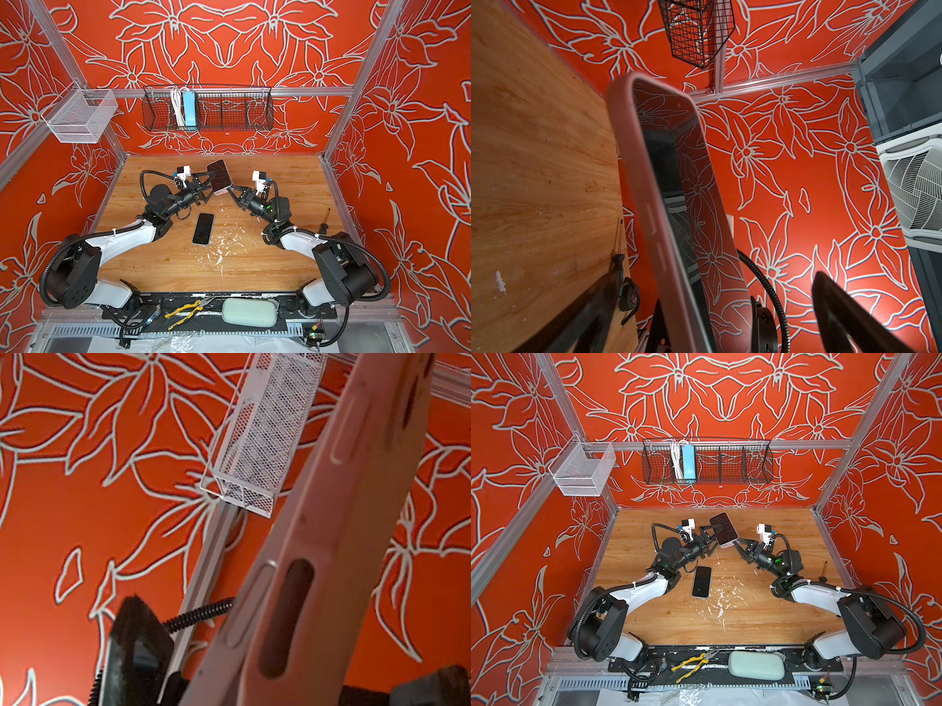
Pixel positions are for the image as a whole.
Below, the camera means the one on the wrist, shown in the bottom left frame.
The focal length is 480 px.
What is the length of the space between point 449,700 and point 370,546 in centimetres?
5.5

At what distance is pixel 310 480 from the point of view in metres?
0.095

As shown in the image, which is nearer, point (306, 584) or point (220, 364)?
point (306, 584)

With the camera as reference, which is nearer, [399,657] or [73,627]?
[399,657]

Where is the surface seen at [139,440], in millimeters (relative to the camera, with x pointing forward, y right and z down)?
(800, -156, -137)

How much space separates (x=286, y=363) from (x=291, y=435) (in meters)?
0.091

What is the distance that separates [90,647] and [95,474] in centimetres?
26.0

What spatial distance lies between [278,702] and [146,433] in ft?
2.495

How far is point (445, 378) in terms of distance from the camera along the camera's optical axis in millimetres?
751

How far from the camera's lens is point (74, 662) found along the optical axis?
0.750 m

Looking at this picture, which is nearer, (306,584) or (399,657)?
(306,584)

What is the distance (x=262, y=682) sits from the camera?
0.255 ft

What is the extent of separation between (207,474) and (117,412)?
182mm

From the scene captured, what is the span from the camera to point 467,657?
2.307 ft

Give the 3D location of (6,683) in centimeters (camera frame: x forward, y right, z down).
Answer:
(75.5, -35.4, 22.5)

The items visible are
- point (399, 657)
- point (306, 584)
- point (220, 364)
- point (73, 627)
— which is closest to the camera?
point (306, 584)

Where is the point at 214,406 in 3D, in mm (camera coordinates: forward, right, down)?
(798, -34, -189)

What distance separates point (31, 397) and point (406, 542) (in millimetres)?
657

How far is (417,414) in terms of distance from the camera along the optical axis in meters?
0.125

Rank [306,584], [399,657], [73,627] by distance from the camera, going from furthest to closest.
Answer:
1. [73,627]
2. [399,657]
3. [306,584]

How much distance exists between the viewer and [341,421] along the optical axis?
101 millimetres

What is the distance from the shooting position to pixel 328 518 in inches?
3.55

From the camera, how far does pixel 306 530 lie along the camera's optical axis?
0.293ft
